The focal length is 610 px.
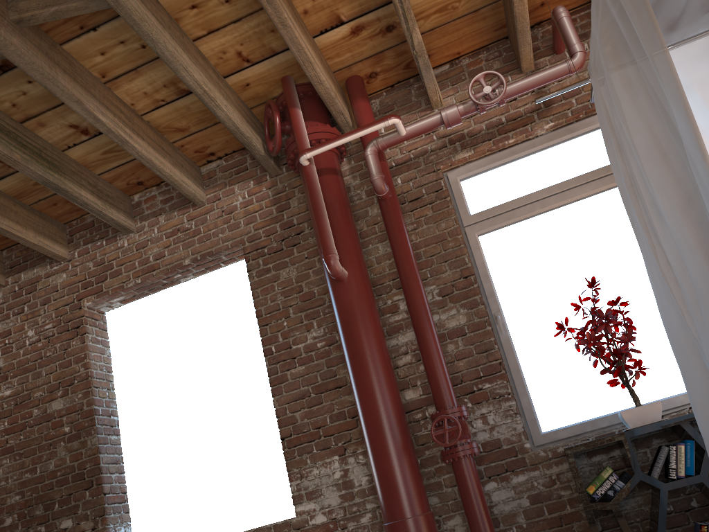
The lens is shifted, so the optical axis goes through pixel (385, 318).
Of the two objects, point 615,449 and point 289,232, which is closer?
point 615,449

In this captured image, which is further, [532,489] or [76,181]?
[76,181]

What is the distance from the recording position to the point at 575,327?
3468 mm

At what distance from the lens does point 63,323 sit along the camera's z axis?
4397 mm

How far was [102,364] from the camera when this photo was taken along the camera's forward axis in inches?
173

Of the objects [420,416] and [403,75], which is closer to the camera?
[420,416]

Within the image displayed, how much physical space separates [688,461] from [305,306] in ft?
7.55

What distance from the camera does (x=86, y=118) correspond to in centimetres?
331

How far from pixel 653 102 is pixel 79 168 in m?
3.59

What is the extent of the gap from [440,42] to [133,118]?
75.6 inches

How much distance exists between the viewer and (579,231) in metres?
3.58

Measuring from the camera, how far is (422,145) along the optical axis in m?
3.89

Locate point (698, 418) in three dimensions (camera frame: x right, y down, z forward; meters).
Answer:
(1.01, 0.32, 1.97)

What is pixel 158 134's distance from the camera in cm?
391

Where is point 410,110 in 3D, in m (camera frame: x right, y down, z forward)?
(0.16, -1.36, 3.98)

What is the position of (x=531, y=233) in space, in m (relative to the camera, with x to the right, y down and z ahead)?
(0.88, -0.51, 3.66)

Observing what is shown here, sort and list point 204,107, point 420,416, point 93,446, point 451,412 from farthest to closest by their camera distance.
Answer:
point 93,446 → point 204,107 → point 420,416 → point 451,412

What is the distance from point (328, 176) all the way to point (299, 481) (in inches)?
72.4

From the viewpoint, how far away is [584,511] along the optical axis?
10.3 ft

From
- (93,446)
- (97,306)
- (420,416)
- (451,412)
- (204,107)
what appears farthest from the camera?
(97,306)

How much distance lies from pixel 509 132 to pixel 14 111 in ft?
9.50

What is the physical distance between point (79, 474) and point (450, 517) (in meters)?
2.50

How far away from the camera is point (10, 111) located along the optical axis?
349 cm
